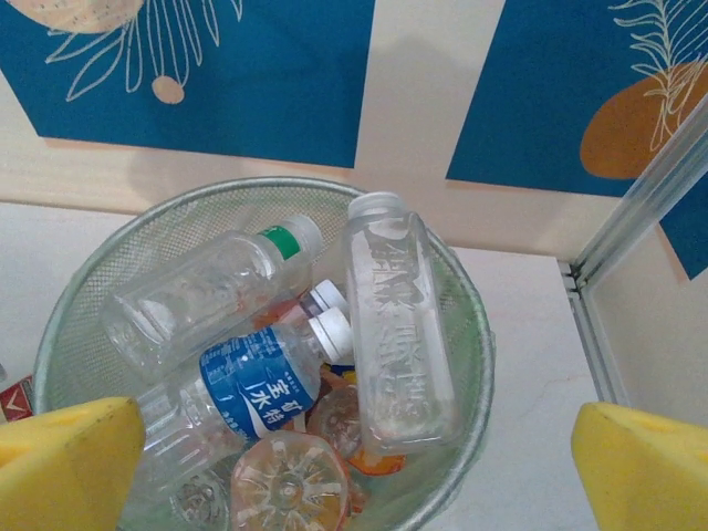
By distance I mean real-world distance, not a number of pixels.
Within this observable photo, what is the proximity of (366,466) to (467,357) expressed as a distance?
0.120 metres

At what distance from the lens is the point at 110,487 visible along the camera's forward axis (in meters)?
0.083

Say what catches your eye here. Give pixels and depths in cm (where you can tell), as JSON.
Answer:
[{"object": "bin", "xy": [100, 288], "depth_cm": 28.0}, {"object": "blue-label bottle", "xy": [249, 386], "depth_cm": 24.2}, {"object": "green cap", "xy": [283, 241], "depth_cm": 31.9}, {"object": "square clear embossed bottle", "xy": [399, 331]}]

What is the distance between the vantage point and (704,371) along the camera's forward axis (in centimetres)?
48.3

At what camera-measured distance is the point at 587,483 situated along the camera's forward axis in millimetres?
90

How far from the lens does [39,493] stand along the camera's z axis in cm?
6.6

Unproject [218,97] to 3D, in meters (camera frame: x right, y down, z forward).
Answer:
(-0.157, -0.197, 0.509)

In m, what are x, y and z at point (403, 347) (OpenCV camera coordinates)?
(0.029, 0.046, 0.243)

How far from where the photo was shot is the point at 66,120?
543 millimetres

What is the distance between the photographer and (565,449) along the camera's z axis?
50.7 centimetres

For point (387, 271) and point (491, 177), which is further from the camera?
point (491, 177)

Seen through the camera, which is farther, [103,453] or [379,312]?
[379,312]

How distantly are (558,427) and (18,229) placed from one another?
0.784 meters

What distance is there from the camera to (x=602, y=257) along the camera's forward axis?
2.151 ft

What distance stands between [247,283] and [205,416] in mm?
86

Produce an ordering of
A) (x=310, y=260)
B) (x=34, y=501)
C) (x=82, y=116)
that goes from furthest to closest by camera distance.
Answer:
(x=82, y=116) > (x=310, y=260) > (x=34, y=501)

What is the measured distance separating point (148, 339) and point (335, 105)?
35.9 centimetres

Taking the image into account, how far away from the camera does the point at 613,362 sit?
613mm
